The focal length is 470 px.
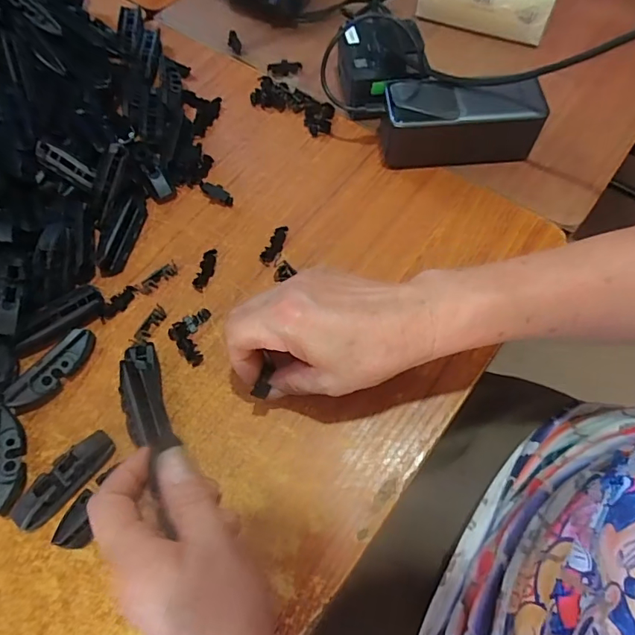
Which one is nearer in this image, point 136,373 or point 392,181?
point 136,373

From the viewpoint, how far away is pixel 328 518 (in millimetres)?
305

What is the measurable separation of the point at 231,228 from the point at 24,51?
0.952 ft

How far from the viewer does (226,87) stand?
48.3cm

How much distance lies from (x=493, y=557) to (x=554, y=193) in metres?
0.298

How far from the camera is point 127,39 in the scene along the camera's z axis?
1.659ft

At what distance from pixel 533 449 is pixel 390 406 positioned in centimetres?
15.8

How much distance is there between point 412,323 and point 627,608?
154 mm

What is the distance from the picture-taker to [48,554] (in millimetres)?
305

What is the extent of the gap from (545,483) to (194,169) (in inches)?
15.57

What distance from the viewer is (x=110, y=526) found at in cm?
24.4

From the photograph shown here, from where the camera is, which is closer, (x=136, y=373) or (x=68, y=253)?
(x=136, y=373)

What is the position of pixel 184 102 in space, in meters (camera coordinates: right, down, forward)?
(-0.133, -0.214, 0.472)

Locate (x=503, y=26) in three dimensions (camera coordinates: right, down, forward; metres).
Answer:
(0.191, -0.299, 0.486)

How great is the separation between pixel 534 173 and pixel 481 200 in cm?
5.7

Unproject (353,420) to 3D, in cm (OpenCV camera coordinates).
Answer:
(2.5, 7.3, 33.3)

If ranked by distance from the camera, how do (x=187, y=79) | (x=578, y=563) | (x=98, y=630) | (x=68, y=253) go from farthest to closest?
(x=187, y=79) > (x=68, y=253) > (x=98, y=630) > (x=578, y=563)

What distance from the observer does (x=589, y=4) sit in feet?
1.694

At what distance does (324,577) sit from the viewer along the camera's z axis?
29.2 cm

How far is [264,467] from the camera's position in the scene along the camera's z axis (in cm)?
32.1

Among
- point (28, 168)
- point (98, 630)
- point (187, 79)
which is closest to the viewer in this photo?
point (98, 630)

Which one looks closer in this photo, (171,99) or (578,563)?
(578,563)

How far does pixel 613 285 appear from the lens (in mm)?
270
